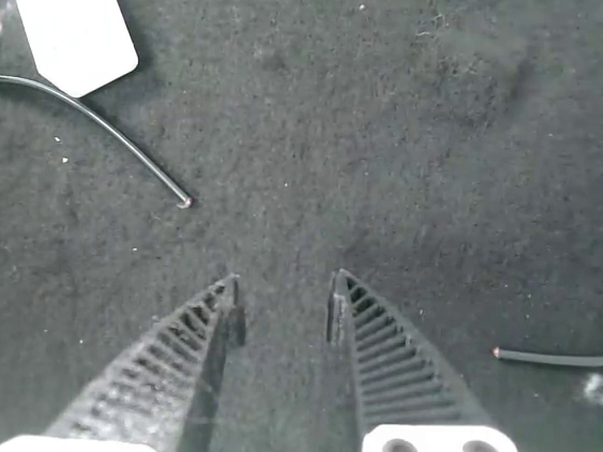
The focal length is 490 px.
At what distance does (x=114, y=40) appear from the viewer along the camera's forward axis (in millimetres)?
166

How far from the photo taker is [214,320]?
0.110 meters

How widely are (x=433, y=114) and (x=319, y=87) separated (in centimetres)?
4.0

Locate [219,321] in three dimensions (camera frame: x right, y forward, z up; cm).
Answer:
(-1.9, 11.1, -2.2)

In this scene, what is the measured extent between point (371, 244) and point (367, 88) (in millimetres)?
54

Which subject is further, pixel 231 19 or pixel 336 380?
pixel 231 19

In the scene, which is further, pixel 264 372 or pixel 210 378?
pixel 264 372

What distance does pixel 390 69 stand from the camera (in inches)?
6.66

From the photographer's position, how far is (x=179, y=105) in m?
0.178

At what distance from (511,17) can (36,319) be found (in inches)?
7.73

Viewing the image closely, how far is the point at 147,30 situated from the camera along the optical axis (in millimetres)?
184

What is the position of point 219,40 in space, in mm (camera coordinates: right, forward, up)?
(-30, 179, 68)

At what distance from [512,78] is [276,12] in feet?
0.278

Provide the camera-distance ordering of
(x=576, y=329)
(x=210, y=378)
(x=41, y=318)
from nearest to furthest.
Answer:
1. (x=210, y=378)
2. (x=576, y=329)
3. (x=41, y=318)

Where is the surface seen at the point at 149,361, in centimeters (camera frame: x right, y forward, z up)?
(-3.0, 9.6, -2.7)

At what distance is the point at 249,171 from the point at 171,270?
4.4 centimetres

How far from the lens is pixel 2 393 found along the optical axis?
0.174 m

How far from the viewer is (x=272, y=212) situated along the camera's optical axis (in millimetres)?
169

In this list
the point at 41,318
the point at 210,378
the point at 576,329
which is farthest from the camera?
the point at 41,318

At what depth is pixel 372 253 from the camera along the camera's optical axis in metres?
0.162

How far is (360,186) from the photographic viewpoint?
0.543 ft

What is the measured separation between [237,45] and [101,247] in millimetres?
89
